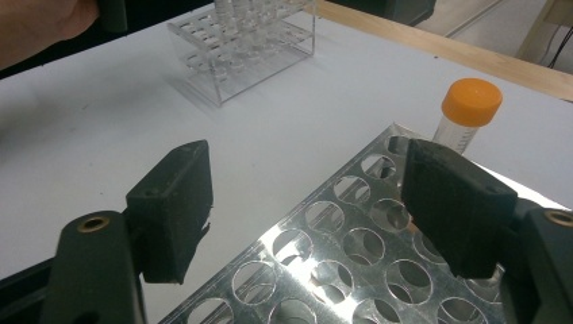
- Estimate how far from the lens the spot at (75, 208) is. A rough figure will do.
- 0.25 m
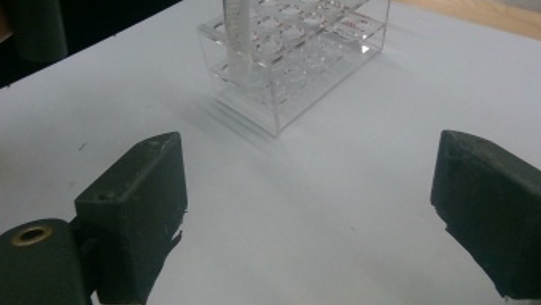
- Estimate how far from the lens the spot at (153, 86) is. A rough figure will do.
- 0.35 m
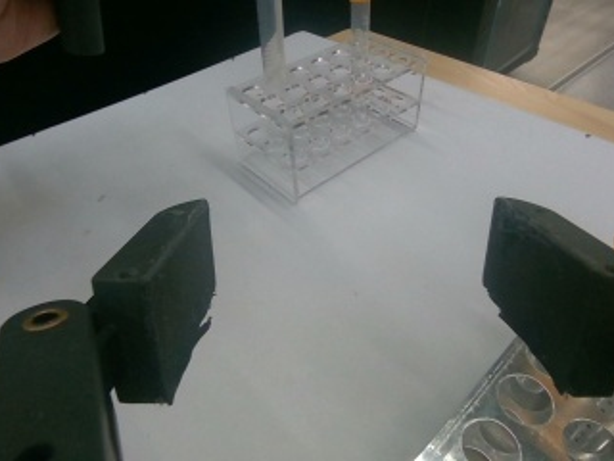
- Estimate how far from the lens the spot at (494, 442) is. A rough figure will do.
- 0.14 m
